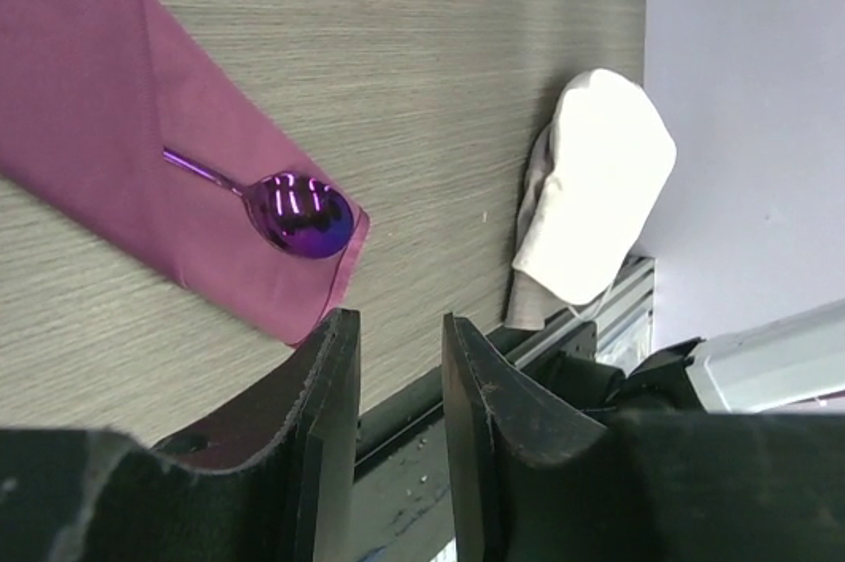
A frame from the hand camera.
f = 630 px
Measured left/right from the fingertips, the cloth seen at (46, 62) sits 0.12m left.
